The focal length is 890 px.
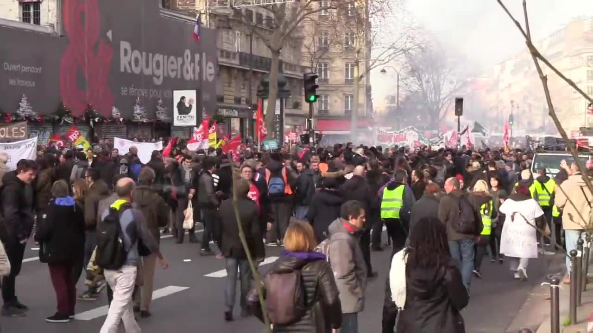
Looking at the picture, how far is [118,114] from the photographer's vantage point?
38.6 metres

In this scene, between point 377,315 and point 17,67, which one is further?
point 17,67

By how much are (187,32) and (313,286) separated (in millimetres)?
41572

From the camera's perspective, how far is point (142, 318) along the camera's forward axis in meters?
9.86

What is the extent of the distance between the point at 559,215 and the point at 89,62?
26.1 meters

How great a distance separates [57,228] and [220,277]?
4049mm

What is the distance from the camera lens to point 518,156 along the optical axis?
2658 cm

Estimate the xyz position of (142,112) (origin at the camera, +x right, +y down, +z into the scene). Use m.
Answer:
(-7.07, -2.51, 40.84)

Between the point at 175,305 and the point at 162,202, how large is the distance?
4.42ft

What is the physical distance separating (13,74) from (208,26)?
2216 centimetres

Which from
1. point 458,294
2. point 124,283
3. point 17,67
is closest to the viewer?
point 458,294

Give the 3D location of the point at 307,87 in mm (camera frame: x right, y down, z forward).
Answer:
(268, -1946, 21844)

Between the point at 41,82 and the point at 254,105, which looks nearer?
the point at 41,82

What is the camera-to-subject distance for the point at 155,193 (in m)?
10.1

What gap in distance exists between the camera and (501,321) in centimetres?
992

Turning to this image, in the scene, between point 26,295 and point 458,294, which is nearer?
point 458,294

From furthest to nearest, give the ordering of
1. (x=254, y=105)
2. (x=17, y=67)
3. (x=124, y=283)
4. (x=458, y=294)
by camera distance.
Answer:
(x=254, y=105) → (x=17, y=67) → (x=124, y=283) → (x=458, y=294)

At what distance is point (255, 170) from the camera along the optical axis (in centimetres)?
1522

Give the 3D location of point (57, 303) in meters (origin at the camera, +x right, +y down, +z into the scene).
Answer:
(-2.65, 1.51, 9.80)

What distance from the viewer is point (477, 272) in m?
13.3

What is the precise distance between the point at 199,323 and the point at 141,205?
59.2 inches

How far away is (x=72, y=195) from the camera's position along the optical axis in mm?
10188

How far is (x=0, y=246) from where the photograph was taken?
23.0 feet
